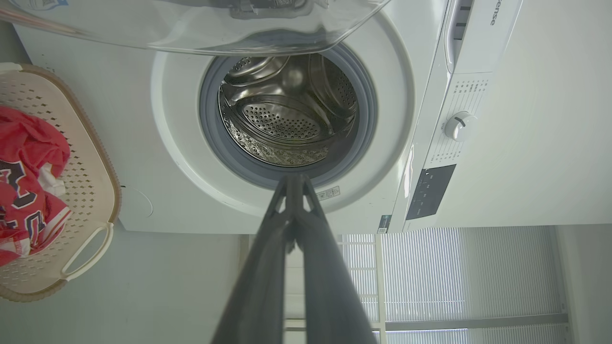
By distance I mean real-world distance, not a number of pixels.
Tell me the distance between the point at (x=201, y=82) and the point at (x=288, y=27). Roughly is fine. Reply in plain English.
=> Straight-line distance, the point at (x=201, y=82) to the point at (x=288, y=27): 18 centimetres.
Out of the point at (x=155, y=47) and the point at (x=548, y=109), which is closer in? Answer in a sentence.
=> In the depth comparison of the point at (x=155, y=47) and the point at (x=548, y=109), the closer one is the point at (x=155, y=47).
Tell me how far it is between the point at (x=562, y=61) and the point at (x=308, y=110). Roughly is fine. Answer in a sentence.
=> The estimated distance from the point at (x=308, y=110) to the point at (x=562, y=61) is 64 centimetres.
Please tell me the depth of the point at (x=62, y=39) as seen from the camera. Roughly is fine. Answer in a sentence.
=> The point at (x=62, y=39) appears at a camera distance of 37 centimetres.
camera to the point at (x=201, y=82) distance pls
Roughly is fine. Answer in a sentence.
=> From where the picture was taken, the point at (x=201, y=82) is about 42 centimetres away.
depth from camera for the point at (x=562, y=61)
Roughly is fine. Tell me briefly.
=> The point at (x=562, y=61) sits 41 centimetres from the camera.
